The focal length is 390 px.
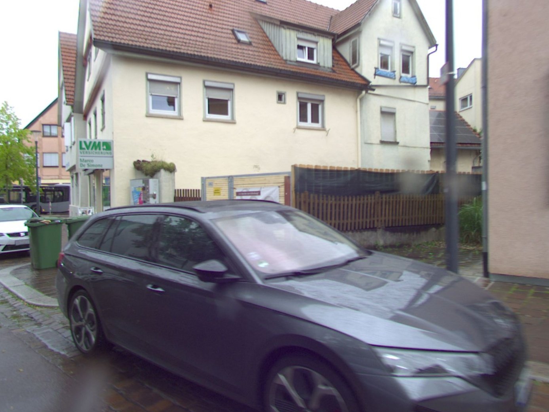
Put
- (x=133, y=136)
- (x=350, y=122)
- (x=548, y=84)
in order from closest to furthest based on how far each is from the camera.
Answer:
(x=548, y=84)
(x=133, y=136)
(x=350, y=122)

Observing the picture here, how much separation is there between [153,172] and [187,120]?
2.32 metres

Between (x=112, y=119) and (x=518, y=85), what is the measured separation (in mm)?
10254

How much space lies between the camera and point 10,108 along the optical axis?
68.2 feet

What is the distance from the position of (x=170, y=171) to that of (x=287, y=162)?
4779 millimetres

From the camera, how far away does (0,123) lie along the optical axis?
20534 mm

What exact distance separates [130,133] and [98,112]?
4.69 metres

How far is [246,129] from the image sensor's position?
1371 cm

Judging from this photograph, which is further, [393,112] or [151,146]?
[393,112]

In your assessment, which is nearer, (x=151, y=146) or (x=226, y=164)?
(x=151, y=146)

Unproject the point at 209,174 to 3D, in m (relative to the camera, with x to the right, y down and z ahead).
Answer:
(-2.17, -1.02, 13.12)

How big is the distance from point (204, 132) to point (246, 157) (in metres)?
1.67

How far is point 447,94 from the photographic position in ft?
13.2

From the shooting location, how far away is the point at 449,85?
3.99 metres

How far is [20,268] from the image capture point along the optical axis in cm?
866

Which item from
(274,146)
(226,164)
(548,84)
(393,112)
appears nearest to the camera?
(548,84)

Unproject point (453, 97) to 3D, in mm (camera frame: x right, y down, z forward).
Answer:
(1820, -1073, 4017)

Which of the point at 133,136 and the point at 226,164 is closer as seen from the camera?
the point at 133,136

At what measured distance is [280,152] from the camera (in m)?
14.4

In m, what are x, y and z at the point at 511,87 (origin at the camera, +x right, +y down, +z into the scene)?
(3.40, -1.66, 5.70)

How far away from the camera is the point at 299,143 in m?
14.8

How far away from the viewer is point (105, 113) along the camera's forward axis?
14654 mm

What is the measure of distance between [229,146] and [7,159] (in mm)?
14781
